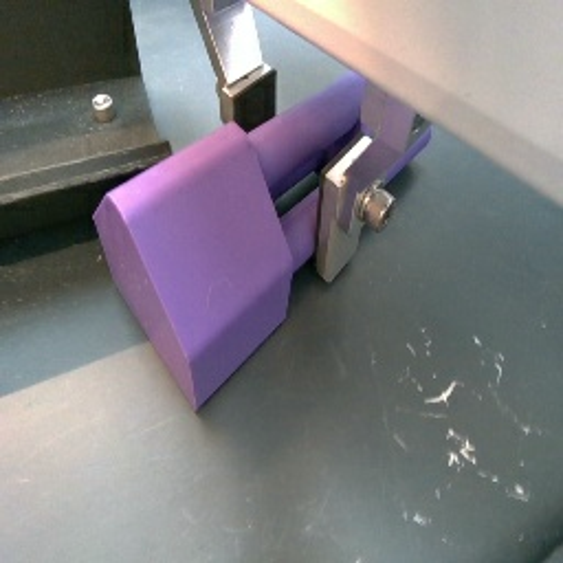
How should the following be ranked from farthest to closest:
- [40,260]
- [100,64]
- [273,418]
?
[100,64], [40,260], [273,418]

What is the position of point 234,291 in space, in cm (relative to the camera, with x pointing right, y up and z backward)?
(-1.1, -0.2, -9.6)

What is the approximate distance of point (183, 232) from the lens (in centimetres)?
9.2

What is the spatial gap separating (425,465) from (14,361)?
5.41 inches

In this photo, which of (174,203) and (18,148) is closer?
(174,203)

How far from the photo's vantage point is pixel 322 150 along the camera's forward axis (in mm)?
139

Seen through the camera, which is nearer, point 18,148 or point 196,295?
point 196,295

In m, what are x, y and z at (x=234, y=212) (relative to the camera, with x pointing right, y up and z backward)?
(-0.012, 0.015, -0.101)

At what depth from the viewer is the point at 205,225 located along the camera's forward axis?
96 millimetres

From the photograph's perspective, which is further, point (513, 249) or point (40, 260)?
point (513, 249)

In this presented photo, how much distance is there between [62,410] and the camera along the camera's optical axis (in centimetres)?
10.8

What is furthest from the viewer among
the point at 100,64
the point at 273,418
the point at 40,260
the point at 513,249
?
the point at 100,64

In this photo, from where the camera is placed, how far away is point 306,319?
0.428ft

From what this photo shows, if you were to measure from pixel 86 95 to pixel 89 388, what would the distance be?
125 millimetres

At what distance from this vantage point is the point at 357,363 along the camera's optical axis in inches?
4.85

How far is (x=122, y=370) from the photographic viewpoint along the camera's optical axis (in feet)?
0.378

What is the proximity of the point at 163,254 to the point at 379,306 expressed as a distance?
0.086 meters

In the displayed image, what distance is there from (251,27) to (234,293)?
0.285 feet

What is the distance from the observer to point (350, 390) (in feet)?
0.387

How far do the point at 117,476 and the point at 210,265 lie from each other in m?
0.055

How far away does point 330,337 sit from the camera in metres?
0.128

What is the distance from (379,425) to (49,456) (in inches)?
4.02

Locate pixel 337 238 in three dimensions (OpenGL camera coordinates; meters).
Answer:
(0.024, 0.012, -0.131)
